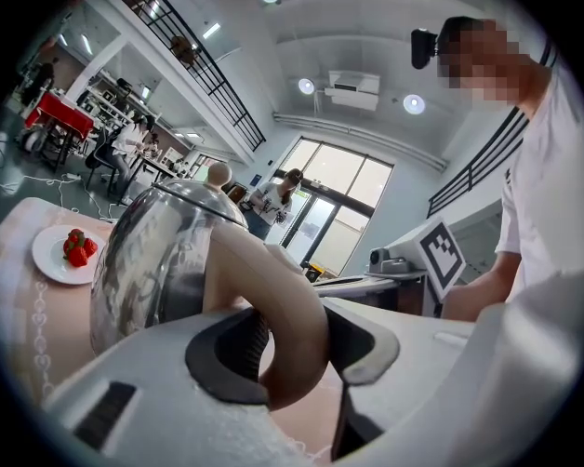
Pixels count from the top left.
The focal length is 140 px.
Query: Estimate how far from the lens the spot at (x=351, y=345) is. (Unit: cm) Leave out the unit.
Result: 6.2
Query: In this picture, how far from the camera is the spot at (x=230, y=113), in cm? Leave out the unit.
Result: 326.1
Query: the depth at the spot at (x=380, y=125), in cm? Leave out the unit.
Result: 325.0
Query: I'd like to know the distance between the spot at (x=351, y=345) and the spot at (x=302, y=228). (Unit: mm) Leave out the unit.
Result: 3930
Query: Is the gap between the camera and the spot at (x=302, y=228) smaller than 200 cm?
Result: No.
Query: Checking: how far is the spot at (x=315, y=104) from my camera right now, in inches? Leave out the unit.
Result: 140.2
